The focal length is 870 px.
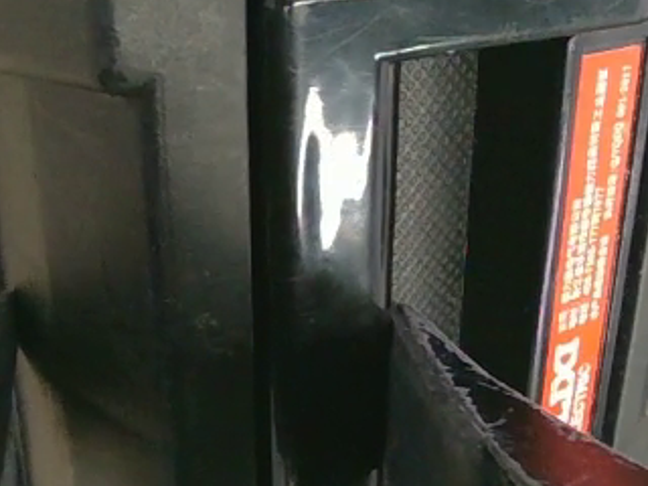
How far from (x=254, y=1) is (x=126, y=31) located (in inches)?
0.70

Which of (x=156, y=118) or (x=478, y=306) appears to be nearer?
(x=156, y=118)

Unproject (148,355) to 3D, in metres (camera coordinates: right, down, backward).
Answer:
(-0.024, 0.015, -0.117)

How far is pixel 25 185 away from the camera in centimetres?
12.4

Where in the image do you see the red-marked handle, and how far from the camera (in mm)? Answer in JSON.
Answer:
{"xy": [333, 165], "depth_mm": 117}

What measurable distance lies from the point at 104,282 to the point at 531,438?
59 mm

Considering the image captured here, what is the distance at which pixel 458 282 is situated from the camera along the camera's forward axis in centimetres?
15.5

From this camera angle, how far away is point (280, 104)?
0.111m

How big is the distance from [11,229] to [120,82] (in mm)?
45

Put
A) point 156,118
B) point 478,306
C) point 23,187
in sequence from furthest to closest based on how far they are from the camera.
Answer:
point 478,306 → point 23,187 → point 156,118

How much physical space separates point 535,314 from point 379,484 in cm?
3.7

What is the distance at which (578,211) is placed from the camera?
0.472 feet

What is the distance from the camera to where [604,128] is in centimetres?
14.1

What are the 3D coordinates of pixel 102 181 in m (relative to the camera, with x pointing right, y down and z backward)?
(-0.029, -0.008, -0.110)

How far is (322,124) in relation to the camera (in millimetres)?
114

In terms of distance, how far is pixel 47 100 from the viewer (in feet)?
0.367

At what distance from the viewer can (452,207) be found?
0.484 ft

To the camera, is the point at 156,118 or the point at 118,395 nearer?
the point at 156,118
